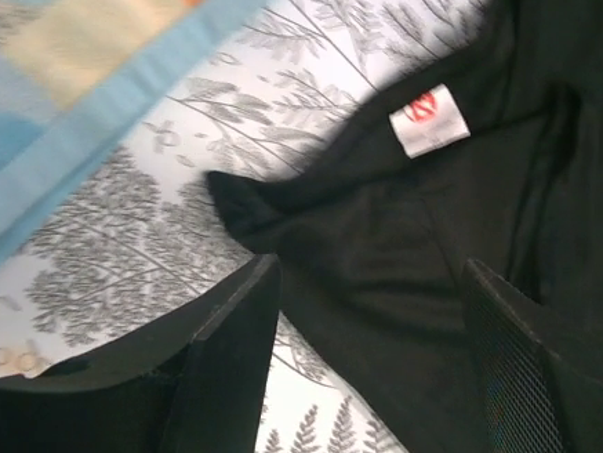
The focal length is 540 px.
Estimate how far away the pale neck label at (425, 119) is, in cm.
26.5
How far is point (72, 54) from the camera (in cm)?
18.4
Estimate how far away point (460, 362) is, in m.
0.285
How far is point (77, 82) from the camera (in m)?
0.185
